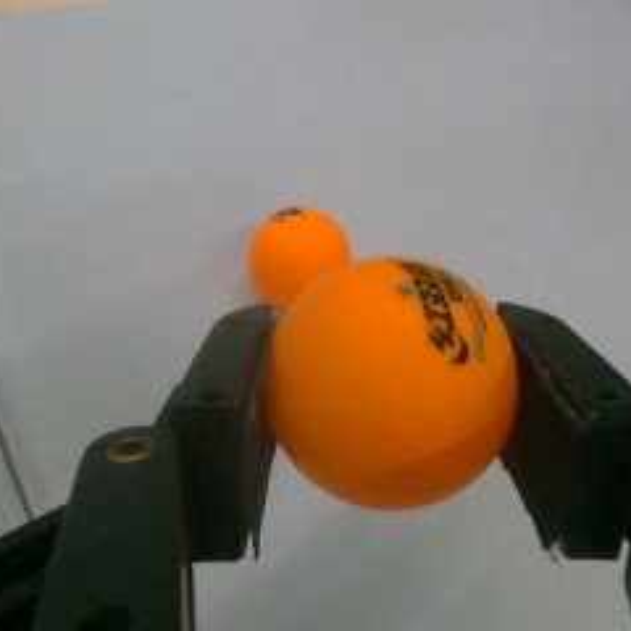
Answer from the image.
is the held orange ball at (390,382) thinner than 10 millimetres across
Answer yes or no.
no

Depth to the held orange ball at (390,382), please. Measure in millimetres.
The depth is 66 millimetres.

